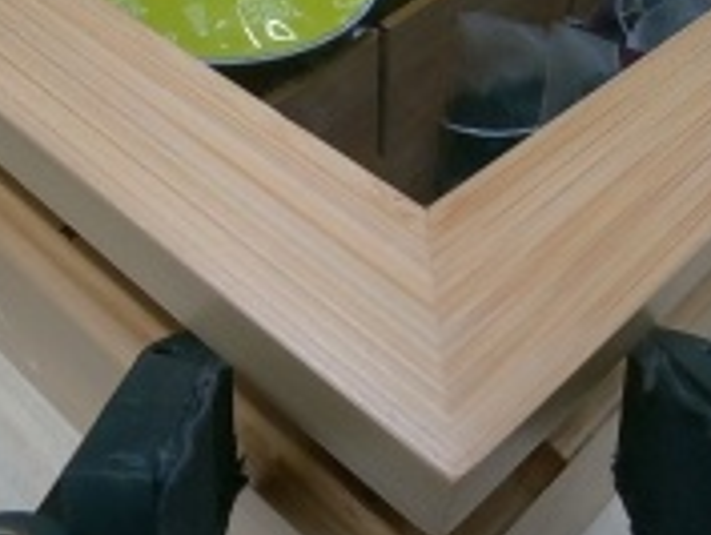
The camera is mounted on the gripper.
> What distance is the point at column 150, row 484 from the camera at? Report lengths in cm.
approx. 6.7cm
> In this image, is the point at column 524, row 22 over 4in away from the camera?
yes
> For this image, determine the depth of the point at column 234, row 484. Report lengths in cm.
approx. 9.0cm
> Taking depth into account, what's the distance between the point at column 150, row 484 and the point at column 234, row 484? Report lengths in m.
approx. 0.024m
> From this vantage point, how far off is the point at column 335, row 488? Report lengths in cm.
approx. 9.2cm
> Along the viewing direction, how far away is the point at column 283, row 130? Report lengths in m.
approx. 0.098m
